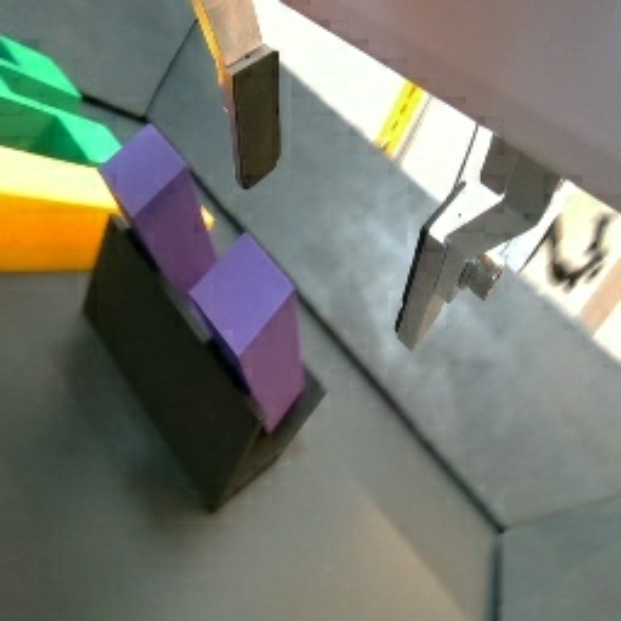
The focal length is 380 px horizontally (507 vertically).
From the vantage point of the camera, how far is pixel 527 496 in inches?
13.50

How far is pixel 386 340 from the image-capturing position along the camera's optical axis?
39.5 cm

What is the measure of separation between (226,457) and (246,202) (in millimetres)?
323

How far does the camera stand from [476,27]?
6.3 cm

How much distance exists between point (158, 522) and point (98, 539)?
25 mm

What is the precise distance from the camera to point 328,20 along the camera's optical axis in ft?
0.262

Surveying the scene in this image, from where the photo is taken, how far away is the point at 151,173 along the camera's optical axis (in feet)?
0.557

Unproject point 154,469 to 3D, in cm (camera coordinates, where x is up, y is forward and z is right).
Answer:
(-5.5, 17.7, -7.0)

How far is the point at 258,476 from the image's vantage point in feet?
0.699

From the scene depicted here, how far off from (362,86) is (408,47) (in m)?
0.575

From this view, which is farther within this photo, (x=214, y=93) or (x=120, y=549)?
(x=214, y=93)

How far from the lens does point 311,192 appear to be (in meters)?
0.465

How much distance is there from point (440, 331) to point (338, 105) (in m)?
0.348

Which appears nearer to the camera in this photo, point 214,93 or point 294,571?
point 294,571

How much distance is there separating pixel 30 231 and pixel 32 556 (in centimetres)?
13.2

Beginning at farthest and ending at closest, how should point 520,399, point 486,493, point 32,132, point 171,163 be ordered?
point 520,399
point 486,493
point 32,132
point 171,163

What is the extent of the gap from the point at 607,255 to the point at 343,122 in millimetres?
814

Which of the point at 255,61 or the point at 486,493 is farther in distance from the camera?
the point at 486,493

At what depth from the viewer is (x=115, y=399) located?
0.191 metres

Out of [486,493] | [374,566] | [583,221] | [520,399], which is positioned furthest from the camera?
[583,221]

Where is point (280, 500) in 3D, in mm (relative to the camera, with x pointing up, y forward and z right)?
(-78, 210, -13)

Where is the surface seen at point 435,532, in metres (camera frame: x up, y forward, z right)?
(-0.121, 0.277, 0.097)

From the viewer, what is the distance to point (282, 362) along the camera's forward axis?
181mm
